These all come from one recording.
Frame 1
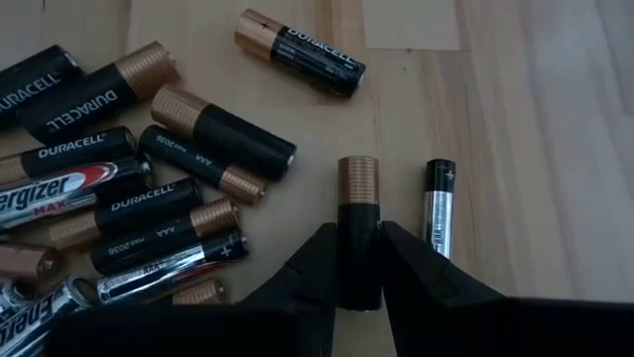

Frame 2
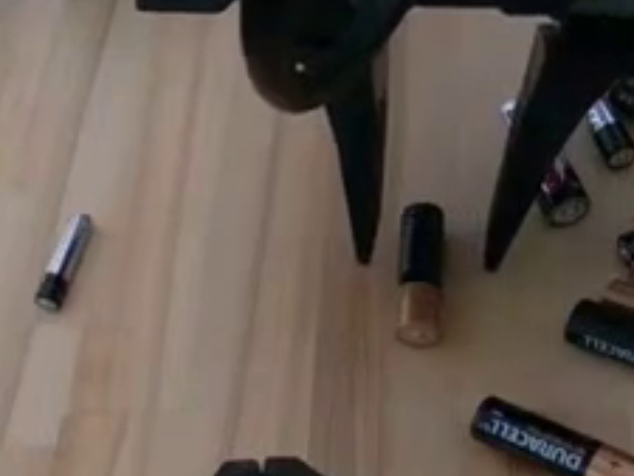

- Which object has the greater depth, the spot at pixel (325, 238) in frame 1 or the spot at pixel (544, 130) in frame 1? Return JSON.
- {"result": "spot at pixel (544, 130) in frame 1"}
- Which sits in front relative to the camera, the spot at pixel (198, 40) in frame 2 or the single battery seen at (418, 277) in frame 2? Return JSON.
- {"result": "single battery seen at (418, 277) in frame 2"}
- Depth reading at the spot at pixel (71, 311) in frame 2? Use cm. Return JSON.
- {"result_cm": 34.3}
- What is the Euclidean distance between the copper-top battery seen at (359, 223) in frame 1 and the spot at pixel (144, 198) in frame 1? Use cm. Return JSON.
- {"result_cm": 6.7}
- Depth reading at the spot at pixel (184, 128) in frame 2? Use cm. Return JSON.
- {"result_cm": 38.8}
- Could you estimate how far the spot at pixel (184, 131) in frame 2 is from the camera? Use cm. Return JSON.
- {"result_cm": 38.7}
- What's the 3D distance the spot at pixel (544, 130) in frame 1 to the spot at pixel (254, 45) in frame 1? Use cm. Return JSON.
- {"result_cm": 12.0}
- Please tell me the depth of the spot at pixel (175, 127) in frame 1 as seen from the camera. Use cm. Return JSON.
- {"result_cm": 10.6}
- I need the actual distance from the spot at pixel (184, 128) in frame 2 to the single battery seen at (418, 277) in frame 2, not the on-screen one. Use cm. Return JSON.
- {"result_cm": 13.7}
